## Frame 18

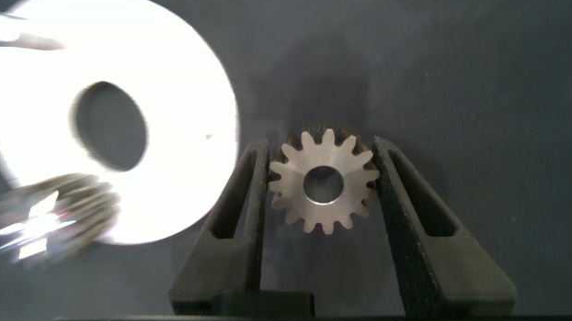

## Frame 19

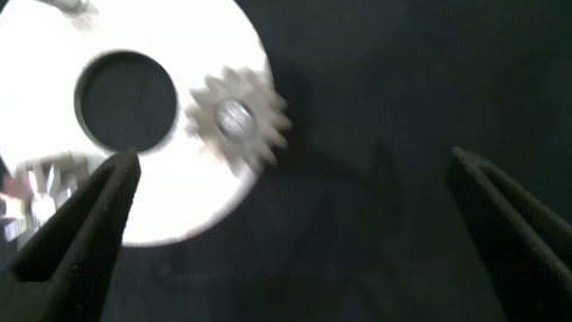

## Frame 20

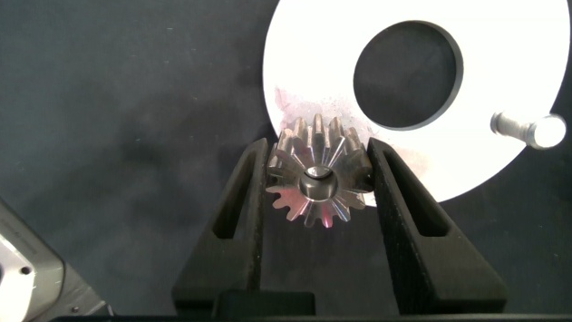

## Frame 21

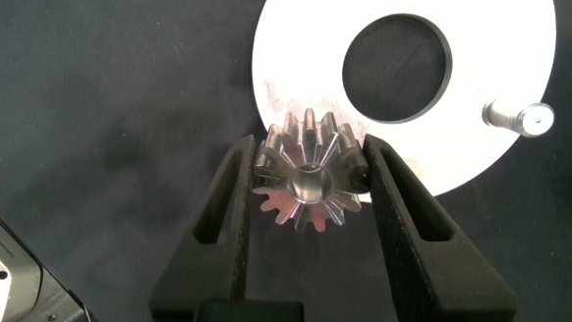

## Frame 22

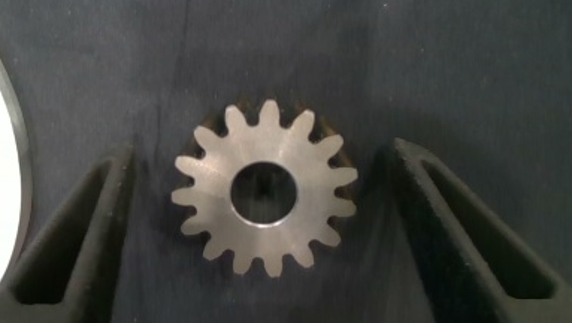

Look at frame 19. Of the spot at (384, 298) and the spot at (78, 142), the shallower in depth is the spot at (78, 142).
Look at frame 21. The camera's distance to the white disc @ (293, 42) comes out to 0.15 m.
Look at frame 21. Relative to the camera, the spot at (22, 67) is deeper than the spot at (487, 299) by 0.11 m.
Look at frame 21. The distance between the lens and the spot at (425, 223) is 0.09 m.
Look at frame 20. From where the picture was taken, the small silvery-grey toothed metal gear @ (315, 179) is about 0.12 m away.
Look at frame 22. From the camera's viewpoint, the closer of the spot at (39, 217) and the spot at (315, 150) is the spot at (315, 150).
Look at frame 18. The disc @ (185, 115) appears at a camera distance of 0.15 m.
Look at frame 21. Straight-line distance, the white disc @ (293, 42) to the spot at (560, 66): 0.12 m.
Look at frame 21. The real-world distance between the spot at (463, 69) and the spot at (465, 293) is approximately 0.12 m.
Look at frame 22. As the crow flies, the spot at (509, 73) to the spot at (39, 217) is 0.13 m.
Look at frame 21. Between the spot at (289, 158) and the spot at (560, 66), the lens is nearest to the spot at (289, 158).
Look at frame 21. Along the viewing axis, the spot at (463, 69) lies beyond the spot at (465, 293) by 0.08 m.
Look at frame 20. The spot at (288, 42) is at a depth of 0.14 m.
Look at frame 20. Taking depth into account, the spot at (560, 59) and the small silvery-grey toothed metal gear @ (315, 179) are 0.12 m apart.
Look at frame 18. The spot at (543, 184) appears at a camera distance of 0.15 m.
